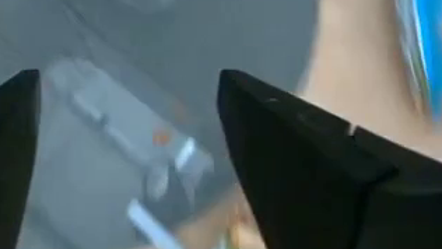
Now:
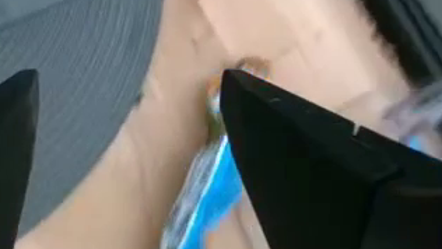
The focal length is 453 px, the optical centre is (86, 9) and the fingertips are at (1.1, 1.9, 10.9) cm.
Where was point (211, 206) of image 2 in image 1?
[429, 7]
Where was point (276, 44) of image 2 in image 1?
out of view
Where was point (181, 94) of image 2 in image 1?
out of view
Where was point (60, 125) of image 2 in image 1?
[272, 27]
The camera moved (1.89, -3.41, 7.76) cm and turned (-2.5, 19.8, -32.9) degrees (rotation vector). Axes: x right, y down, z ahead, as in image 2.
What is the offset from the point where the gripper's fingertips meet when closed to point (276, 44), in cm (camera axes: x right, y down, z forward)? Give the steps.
In image 1: out of view, so can't triangulate
Depth by eye ≈ 27.7 cm
Right of the camera = (x − centre x) × depth ÷ focal length = (276 − 86) × 27.7 ÷ 453 = 11.6 cm
Down from the camera = (y − centre y) × depth ÷ focal length = (44 − 9) × 27.7 ÷ 453 = 2.1 cm
From the fingertips = (right, down, depth) − fingertips = (11.6, 2.1, 27.7) − (1.1, 1.9, 10.9) = (10.5, 0.2, 16.8) cm
If I closed now, would that point be between the fingertips? no
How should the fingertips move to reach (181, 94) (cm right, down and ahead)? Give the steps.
In image 1: out of view, so can't triangulate
Depth by eye ≈ 25.1 cm
Right of the camera = (x − centre x) × depth ÷ focal length = (181 − 86) × 25.1 ÷ 453 = 5.3 cm
Down from the camera = (y − centre y) × depth ÷ focal length = (94 − 9) × 25.1 ÷ 453 = 4.7 cm
From the fingertips = (right, down, depth) − fingertips = (5.3, 4.7, 25.1) − (1.1, 1.9, 10.9) = (4.2, 2.8, 14.2) cm
If I closed now, would that point be between the fingertips? no
